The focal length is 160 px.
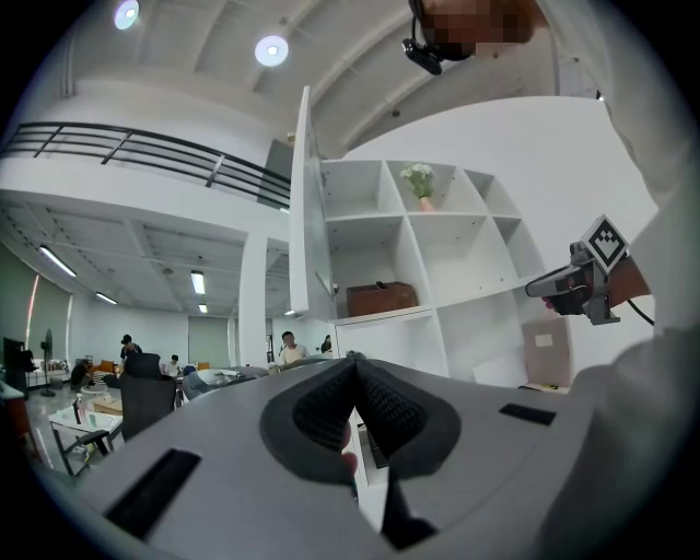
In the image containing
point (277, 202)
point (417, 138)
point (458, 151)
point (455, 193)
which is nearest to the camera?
point (455, 193)

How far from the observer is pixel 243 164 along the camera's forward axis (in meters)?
1.85

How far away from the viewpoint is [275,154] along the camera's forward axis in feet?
8.52

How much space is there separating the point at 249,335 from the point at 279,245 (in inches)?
43.24

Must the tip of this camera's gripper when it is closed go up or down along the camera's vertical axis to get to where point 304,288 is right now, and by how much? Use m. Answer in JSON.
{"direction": "up", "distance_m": 0.045}

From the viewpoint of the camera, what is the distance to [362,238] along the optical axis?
64.5cm

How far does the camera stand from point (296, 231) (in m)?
0.15

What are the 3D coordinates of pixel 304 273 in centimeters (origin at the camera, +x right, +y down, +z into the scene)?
(-3.9, -0.3, 13.3)

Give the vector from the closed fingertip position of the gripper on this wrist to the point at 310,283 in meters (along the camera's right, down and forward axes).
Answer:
(-0.046, -0.047, 0.037)

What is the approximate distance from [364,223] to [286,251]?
5.747 ft

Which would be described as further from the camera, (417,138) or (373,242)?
(417,138)

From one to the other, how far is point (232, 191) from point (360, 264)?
213.8cm

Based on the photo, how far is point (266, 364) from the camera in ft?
4.22

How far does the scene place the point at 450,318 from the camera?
1.02 metres

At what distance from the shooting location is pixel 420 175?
0.61 m

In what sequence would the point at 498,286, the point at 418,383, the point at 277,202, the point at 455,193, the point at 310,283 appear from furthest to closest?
the point at 277,202 → the point at 455,193 → the point at 498,286 → the point at 310,283 → the point at 418,383

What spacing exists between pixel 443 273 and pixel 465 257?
161 mm

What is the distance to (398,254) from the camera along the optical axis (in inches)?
24.24

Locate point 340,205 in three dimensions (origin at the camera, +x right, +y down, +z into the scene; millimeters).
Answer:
(-58, -375, 812)

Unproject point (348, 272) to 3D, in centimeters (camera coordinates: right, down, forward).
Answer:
(-1.5, -1.9, 69.7)

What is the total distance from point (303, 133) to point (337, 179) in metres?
0.54

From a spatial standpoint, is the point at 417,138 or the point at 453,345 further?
the point at 417,138

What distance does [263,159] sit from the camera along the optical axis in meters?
2.23

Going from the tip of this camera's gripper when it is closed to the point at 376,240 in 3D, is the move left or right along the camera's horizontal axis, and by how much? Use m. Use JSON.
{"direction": "right", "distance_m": 0.094}

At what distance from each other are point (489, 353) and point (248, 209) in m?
2.50

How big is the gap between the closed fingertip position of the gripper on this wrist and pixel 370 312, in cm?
35.9

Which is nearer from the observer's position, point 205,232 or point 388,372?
point 388,372
